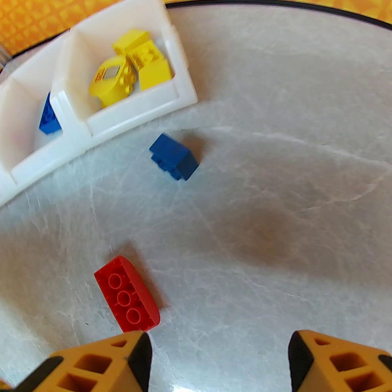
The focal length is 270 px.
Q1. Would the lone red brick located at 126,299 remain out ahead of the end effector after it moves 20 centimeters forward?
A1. Nope.

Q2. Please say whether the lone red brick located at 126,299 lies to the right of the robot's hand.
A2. Nope.

